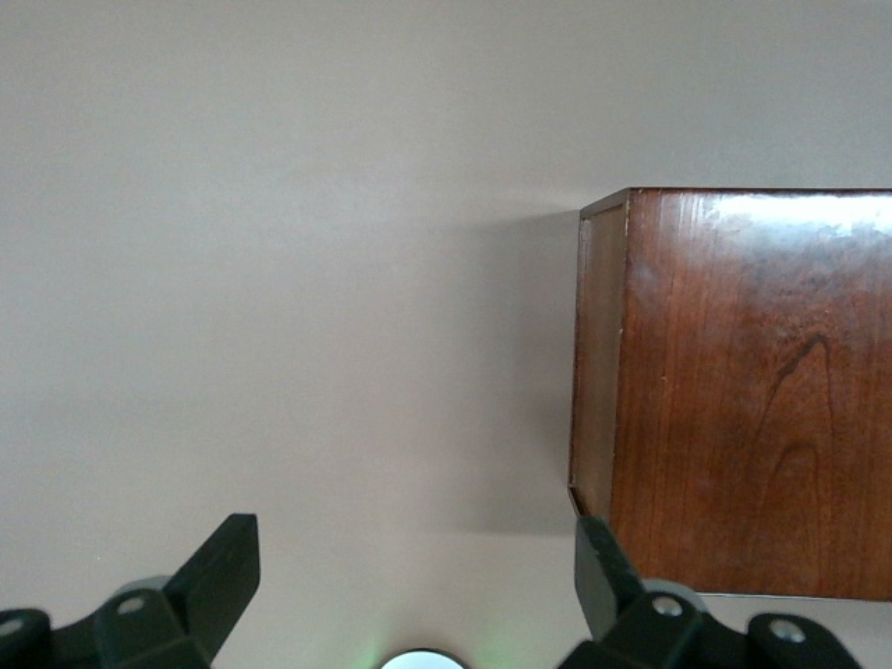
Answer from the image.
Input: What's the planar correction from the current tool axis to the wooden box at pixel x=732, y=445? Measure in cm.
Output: The gripper should go 24.3 centimeters to the right and 4.9 centimeters down.
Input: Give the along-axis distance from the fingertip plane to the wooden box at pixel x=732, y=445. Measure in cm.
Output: 27.8 centimeters ahead.
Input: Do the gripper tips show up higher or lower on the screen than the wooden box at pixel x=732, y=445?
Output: The gripper tips are lower in the image.
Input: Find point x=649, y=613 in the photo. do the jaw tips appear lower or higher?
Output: The jaw tips are higher in the photo.
